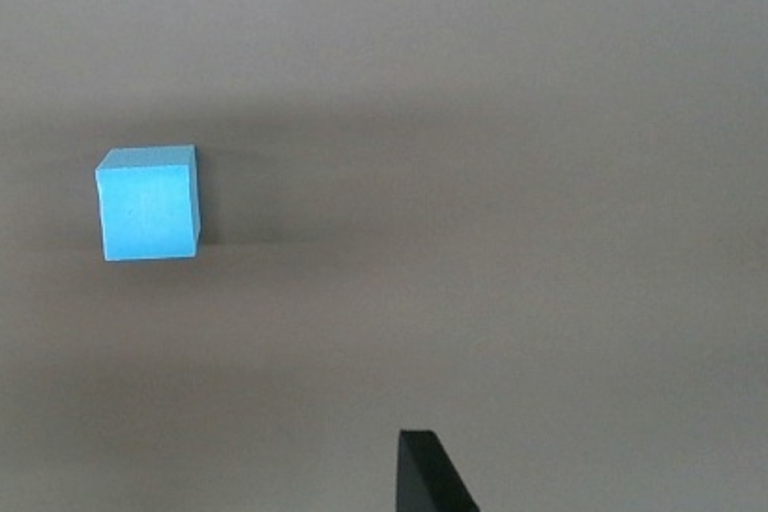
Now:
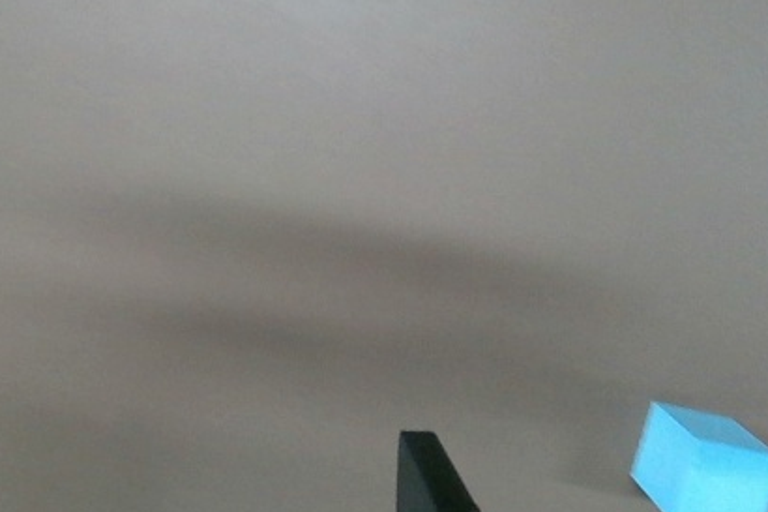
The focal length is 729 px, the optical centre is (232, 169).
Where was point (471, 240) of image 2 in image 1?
[590, 107]
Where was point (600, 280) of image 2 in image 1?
[725, 119]
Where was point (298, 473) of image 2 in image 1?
[448, 374]
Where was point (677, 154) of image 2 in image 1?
out of view
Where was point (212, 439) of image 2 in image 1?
[357, 361]
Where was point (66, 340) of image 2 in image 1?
[190, 297]
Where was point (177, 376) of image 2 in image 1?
[311, 307]
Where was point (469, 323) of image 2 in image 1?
[598, 190]
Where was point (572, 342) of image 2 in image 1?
[704, 187]
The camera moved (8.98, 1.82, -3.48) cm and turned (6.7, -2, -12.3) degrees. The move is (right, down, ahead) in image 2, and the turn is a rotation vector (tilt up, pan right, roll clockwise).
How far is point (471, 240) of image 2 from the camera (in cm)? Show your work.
Same point in image 1: (590, 107)
Lens distortion: small
With the camera's turn undone = (590, 107) rotated by (-6.7, 2, 12.3) degrees = (619, 273)
Parallax in x = 619 - 471 = 148 px
Pixels from centre = 619 - 232 = 387 px
Depth = (focal length * move right - pixels from centre * move ahead) / parallax = (729 * 8.98 - 387 * (-3.48)) / 148 = (6546.42 - (-1346.76)) / 148 = 7893.18 / 148 = 53.3 cm
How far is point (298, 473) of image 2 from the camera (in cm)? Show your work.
Same point in image 1: (448, 374)
Lens distortion: small
With the camera's turn undone = (448, 374) rotated by (-6.7, 2, 12.3) degrees = (425, 519)
Parallax in x = 425 - 298 = 127 px
Pixels from centre = 425 - 232 = 193 px
Depth = (focal length * move right - pixels from centre * move ahead) / parallax = (729 * 8.98 - 193 * (-3.48)) / 127 = (6546.42 - (-671.64)) / 127 = 7218.06 / 127 = 56.8 cm
